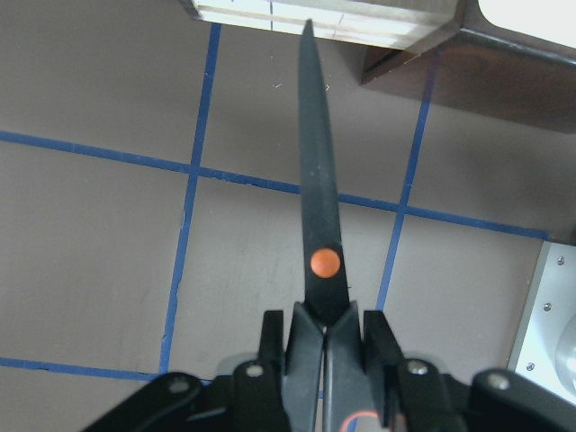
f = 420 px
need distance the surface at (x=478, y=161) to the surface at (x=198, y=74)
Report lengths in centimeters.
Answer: approx. 33.2 centimeters
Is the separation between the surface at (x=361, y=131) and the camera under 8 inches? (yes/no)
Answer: no
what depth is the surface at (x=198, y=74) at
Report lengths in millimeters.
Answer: approx. 435 millimeters
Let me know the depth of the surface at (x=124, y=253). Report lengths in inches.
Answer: approx. 17.5 inches
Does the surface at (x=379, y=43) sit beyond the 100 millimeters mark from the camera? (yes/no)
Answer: yes
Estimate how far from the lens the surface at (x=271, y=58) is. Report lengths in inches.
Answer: approx. 17.5 inches
